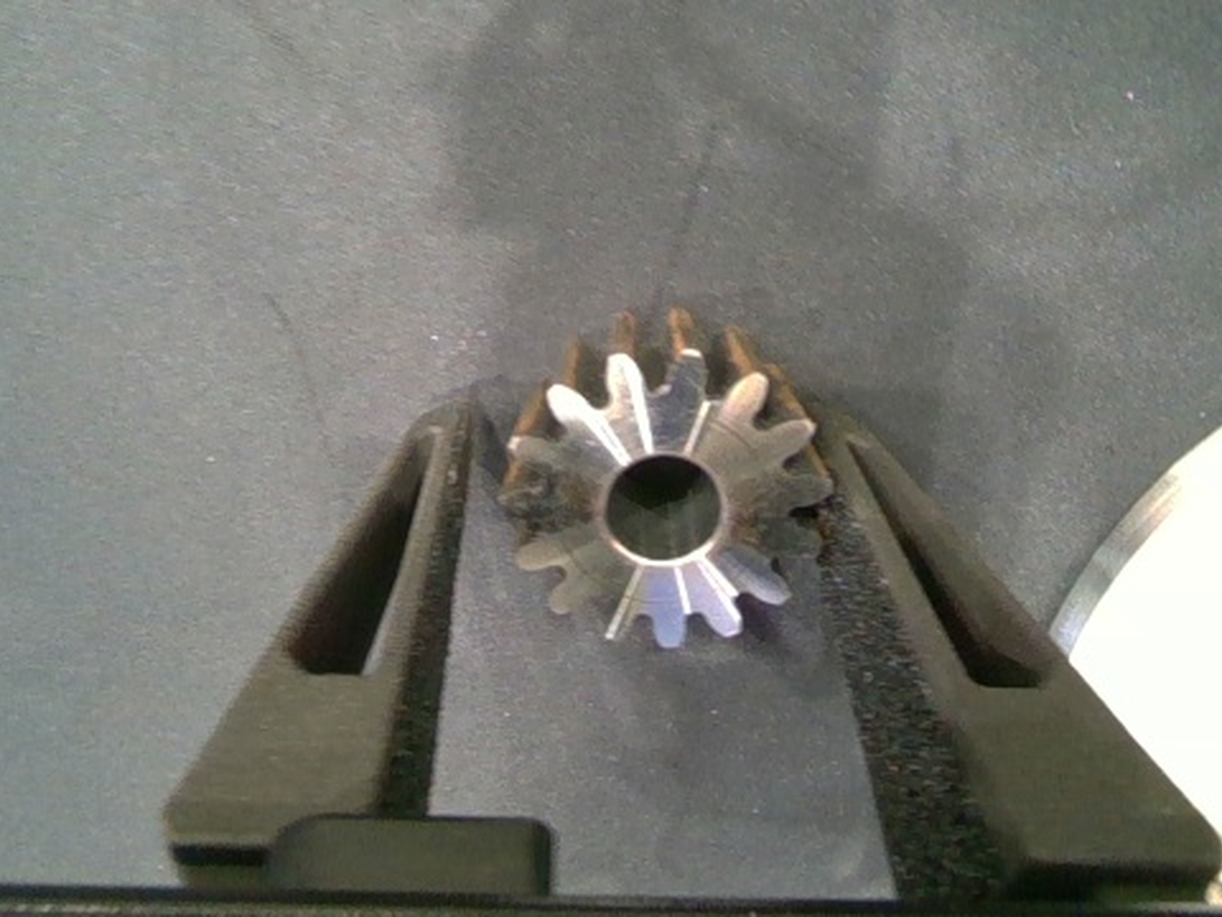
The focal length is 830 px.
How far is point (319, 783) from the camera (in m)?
0.066
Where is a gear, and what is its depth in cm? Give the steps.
Position in the image: (655, 495)
Endpoints: (524, 416), (805, 544)
Size in the image = sqrt((805 - 524)^2 + (544 - 416)^2) = 309 px
Real size ≈ 4.2 cm
Distance from the camera = focal length * real size / size in the image = 830 * 4.2 / 309 = 11.3 cm
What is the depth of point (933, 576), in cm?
9.0
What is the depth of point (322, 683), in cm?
7.4
